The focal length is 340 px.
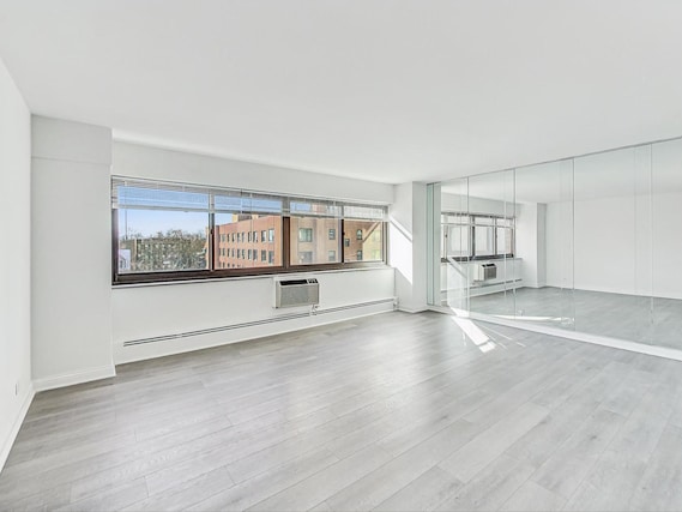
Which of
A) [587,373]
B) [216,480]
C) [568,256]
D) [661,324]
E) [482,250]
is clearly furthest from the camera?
[482,250]

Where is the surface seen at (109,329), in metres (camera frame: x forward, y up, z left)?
(3.57, -0.74, 2.35)

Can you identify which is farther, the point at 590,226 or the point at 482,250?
the point at 482,250

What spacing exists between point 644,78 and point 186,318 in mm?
4996

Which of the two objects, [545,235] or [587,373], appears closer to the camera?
[587,373]

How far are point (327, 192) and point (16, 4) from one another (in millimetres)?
4172

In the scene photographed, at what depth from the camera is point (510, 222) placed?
5.48m

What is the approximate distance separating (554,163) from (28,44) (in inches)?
217

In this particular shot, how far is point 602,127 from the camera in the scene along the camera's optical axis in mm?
3297

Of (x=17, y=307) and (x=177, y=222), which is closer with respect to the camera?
(x=17, y=307)

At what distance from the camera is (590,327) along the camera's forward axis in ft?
14.8

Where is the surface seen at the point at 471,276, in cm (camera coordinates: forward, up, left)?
(602, -36, -236)

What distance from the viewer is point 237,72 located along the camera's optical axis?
7.69ft

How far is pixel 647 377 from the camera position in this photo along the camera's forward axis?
3.26 m

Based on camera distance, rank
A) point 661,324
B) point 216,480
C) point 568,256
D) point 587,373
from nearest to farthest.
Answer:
point 216,480 → point 587,373 → point 661,324 → point 568,256

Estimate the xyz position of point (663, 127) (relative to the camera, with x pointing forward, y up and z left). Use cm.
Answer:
(327, 129, -324)

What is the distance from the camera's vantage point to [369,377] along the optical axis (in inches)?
135

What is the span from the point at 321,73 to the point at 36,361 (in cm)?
358

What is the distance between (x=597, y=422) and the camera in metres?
2.46

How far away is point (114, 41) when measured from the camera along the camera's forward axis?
2.02m

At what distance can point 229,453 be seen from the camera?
2.23m

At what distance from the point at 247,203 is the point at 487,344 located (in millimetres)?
3815

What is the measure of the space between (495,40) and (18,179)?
3.54 metres
